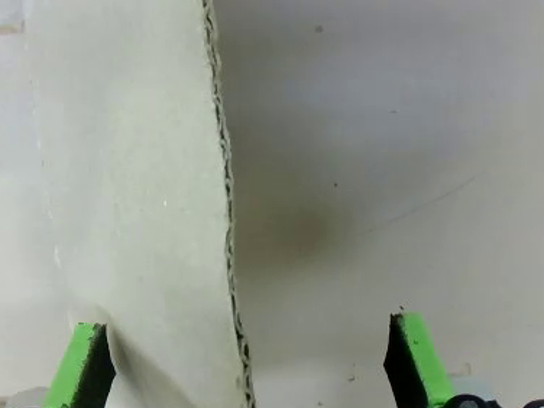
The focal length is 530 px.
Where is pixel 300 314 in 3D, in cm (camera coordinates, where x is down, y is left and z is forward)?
(6.4, -1.7, 30.1)

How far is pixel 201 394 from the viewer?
0.110 metres

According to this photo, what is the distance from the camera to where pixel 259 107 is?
10.96 inches

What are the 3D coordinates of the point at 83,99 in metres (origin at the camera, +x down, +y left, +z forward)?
(-0.027, 0.049, 0.129)

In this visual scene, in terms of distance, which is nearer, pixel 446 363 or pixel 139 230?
pixel 139 230

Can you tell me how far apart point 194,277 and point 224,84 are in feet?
0.622

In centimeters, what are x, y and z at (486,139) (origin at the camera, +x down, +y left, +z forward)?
(-3.6, -12.5, 28.6)

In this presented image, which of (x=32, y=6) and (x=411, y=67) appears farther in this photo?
(x=411, y=67)

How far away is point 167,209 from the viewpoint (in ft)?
0.349

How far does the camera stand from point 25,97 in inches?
10.65

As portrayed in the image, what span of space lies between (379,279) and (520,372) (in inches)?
4.98

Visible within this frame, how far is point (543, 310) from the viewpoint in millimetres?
307

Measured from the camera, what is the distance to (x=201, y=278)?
10.2cm

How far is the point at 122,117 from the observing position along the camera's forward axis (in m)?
0.114

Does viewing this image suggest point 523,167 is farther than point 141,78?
Yes

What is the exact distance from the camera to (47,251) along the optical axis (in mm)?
286

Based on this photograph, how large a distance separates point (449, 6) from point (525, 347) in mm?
219

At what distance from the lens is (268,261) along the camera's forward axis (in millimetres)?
294

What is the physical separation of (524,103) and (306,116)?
13.2 centimetres

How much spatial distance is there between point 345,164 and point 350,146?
0.010 m

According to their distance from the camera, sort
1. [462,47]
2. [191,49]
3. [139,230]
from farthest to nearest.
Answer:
[462,47] > [139,230] > [191,49]

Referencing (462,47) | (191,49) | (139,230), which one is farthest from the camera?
(462,47)
